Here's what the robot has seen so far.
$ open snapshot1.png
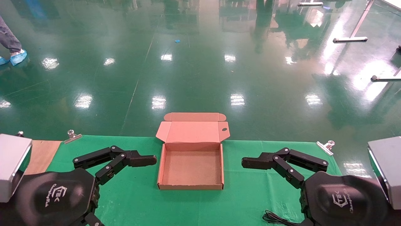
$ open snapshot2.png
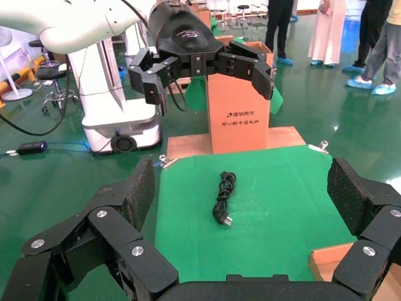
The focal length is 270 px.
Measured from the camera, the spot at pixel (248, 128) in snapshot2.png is 1.9 m away.
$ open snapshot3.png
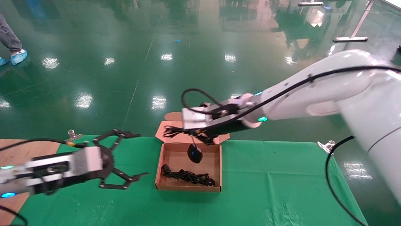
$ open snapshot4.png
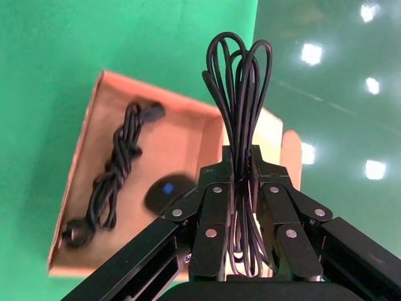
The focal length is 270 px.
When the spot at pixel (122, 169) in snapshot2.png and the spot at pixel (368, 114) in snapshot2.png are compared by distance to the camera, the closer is the spot at pixel (122, 169) in snapshot2.png.
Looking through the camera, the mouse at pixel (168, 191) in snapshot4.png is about 0.4 m away.
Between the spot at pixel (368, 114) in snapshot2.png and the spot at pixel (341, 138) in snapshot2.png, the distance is 0.6 m.
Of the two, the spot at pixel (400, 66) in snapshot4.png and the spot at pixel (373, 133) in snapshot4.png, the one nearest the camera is the spot at pixel (373, 133) in snapshot4.png.
